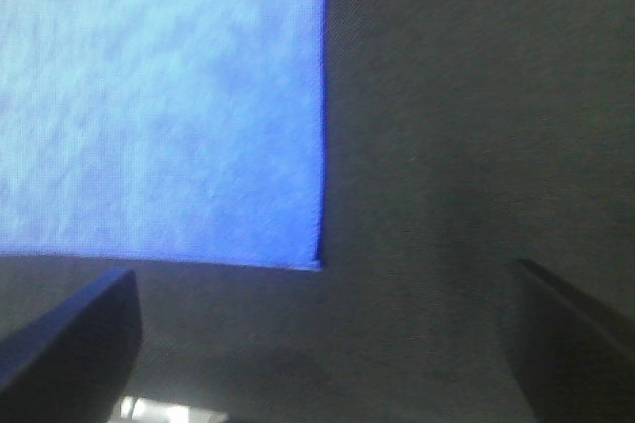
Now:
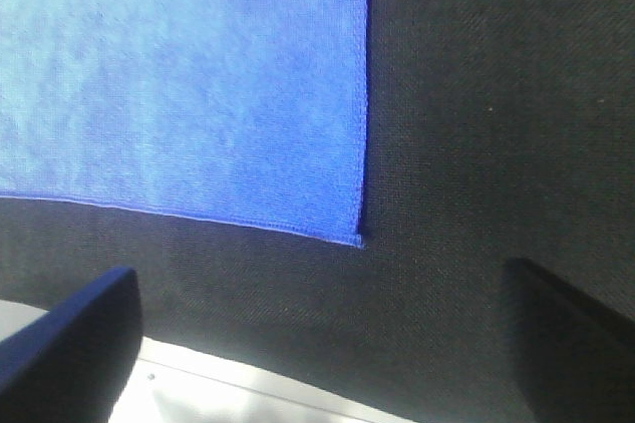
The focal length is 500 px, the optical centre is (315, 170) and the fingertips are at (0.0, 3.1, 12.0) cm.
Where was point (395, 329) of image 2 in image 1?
[344, 343]
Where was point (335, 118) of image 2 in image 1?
[298, 169]
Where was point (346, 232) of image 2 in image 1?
[306, 259]
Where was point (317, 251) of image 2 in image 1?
[281, 279]
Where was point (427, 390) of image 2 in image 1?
[372, 398]
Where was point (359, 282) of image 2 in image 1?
[316, 303]
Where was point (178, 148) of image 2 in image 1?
[163, 199]
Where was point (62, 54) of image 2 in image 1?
[66, 124]
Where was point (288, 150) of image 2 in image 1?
[259, 196]
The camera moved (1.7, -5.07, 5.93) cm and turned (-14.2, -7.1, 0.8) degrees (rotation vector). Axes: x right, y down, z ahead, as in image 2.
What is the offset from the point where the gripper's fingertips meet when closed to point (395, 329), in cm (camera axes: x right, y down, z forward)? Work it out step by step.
Match in image 1: (344, 343)
Lens distortion: small
Corrected for the turn = (344, 343) rotated by (14.2, 7.1, -0.8) degrees = (406, 213)
Shift in y = 213 - 329 = -116 px
Pixels from centre = 213 - 170 = 43 px
Depth = (focal length * move down - pixels from centre * move ahead) / shift = (500 * (-5.07) - 43 * 5.93) / (-116) = (-2535 - 254.99) / (-116) = -2789.99 / (-116) = 24.1 cm
Right of the camera = (x - centre x) * depth / focal length = (395 - 315) * 24.1 / 500 = 3.9 cm
Down from the camera = (y - centre y) * depth / focal length = (329 - 170) * 24.1 / 500 = 7.7 cm
From the fingertips = (right, down, depth) - fingertips = (3.9, 7.7, 24.1) - (0.0, 3.1, 12.0) = (3.9, 4.6, 12.1) cm
Between the fingers? no
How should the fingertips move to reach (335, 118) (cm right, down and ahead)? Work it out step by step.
Match in image 1: (298, 169)
Lens distortion: small
Corrected for the turn = (298, 169) rotated by (14.2, 7.1, -0.8) degrees = (360, 42)
Shift in y = 42 - 118 = -76 px
Pixels from centre = 42 - 170 = -128 px
Depth = (focal length * move down - pixels from centre * move ahead) / shift = (500 * (-5.07) - (-128) * 5.93) / (-76) = (-2535 - (-759.04)) / (-76) = -1775.96 / (-76) = 23.4 cm
Right of the camera = (x - centre x) * depth / focal length = (335 - 315) * 23.4 / 500 = 0.9 cm
Down from the camera = (y - centre y) * depth / focal length = (118 - 170) * 23.4 / 500 = -2.4 cm
From the fingertips = (right, down, depth) - fingertips = (0.9, -2.4, 23.4) - (0.0, 3.1, 12.0) = (0.9, -5.5, 11.4) cm
Between the fingers? no
